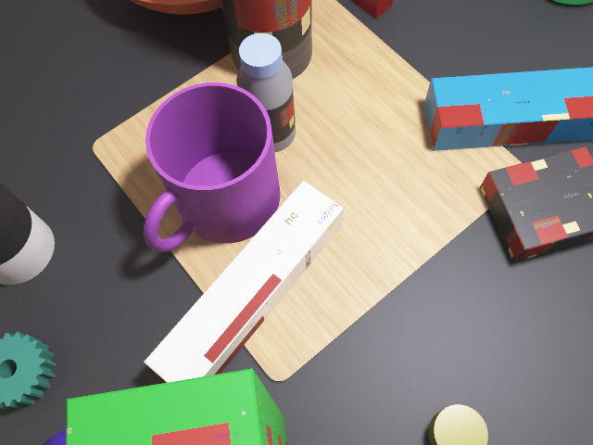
Q1. Could you estimate how far the bottle at (269, 84) is from the camera? A rough figure will do.
A1. 41 cm.

Q2. Could you estimate how far the gear at (2, 366) is from the camera? A rough figure will do.
A2. 41 cm.

Q3. Could you estimate how far the point at (231, 234) is from the camera? A rough figure will do.
A3. 44 cm.

Q4. Could you estimate how far the box at (248, 287) is from the camera? A rough figure will do.
A4. 40 cm.

Q5. Could you estimate how far the point at (202, 244) is from the camera? A rough figure will do.
A5. 46 cm.

Q6. Could you estimate how far the point at (249, 191) is from the camera? A rough figure will do.
A6. 39 cm.

Q7. Which is farther out, the point at (517, 183) or the point at (104, 69)?
A7. The point at (104, 69).

Q8. what depth is the point at (275, 17) at
A rough figure will do.
A8. 44 cm.

